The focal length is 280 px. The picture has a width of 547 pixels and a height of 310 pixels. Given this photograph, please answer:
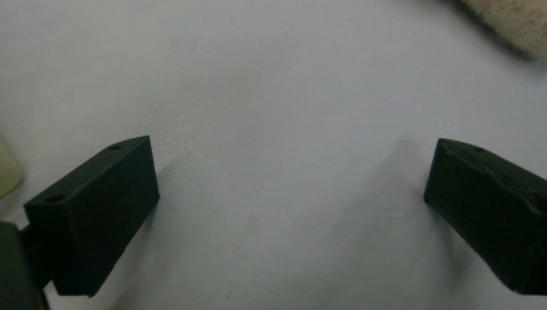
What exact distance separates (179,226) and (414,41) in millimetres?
131

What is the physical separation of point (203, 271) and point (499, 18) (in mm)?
162

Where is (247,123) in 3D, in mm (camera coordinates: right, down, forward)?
(-10, -12, 110)

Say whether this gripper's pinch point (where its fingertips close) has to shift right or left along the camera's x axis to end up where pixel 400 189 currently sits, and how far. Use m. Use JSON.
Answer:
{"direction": "right", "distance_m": 0.041}

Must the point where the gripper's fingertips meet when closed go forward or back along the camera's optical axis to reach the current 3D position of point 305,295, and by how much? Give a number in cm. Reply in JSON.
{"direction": "back", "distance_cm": 2.3}

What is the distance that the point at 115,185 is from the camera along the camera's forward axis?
0.223 ft

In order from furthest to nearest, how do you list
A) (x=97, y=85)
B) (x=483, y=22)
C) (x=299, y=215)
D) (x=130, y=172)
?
(x=483, y=22) > (x=97, y=85) > (x=299, y=215) > (x=130, y=172)

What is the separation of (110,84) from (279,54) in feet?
0.24

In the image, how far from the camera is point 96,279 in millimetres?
62

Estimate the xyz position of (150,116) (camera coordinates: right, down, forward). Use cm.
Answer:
(-4.9, -1.5, 11.0)

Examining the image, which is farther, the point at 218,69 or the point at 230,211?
the point at 218,69

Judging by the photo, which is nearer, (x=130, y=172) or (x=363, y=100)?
(x=130, y=172)

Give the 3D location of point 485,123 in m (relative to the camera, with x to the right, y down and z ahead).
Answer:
(0.086, -0.013, 0.113)

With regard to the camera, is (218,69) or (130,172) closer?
(130,172)

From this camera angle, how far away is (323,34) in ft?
0.43

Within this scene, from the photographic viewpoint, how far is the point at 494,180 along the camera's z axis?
63 mm

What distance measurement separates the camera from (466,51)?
0.13 m

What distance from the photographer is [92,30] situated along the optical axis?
0.422 feet

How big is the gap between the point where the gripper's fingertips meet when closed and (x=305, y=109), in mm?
17

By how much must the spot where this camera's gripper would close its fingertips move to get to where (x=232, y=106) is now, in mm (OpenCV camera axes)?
(-21, -15, 5)

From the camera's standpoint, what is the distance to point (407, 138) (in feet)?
0.36

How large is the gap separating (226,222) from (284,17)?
0.10m

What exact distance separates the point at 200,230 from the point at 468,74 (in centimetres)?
13.1

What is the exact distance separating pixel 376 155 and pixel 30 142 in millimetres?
130

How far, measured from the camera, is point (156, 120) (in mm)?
110

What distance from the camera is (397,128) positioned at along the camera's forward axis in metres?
0.11

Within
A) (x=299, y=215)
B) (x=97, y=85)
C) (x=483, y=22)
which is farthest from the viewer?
(x=483, y=22)
